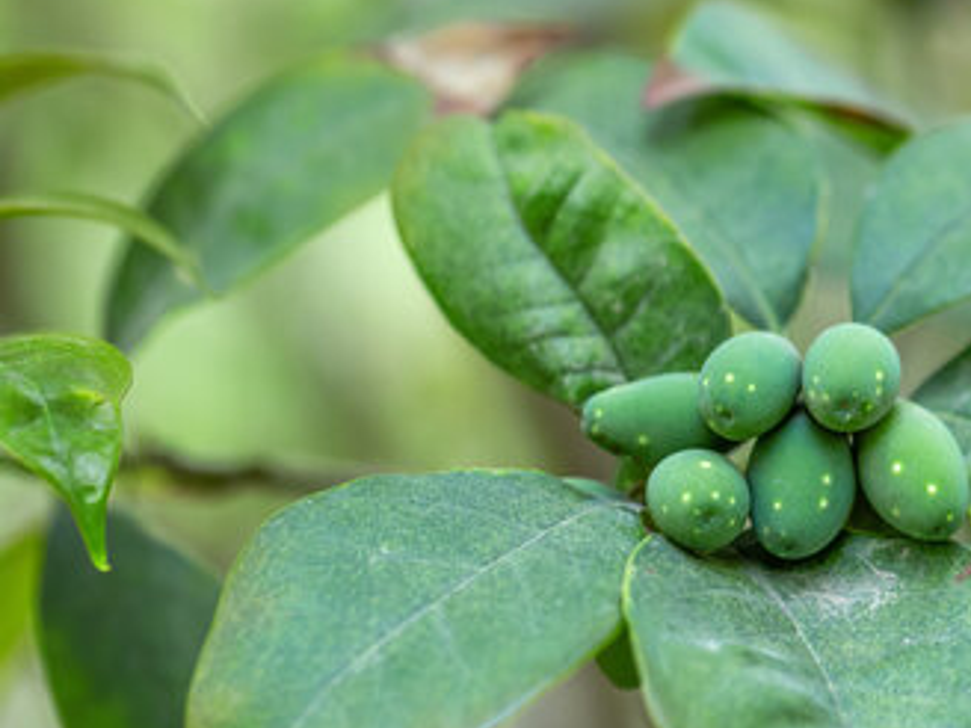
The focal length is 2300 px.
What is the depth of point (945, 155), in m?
0.269
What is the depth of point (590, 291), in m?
0.246
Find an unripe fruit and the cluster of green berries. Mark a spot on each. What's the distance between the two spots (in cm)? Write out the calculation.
Unripe fruit: pixel (800, 486), depth: about 23.0 cm
Cluster of green berries: pixel (791, 445), depth: about 23.2 cm
Offset across the image: about 0.4 cm
Depth offset = 23.2 - 23.0 = 0.2 cm
Straight-line distance = sqrt(offset across the image^2 + depth offset^2) = sqrt(0.4^2 + 0.2^2) = 0.4 cm
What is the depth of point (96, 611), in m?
0.296
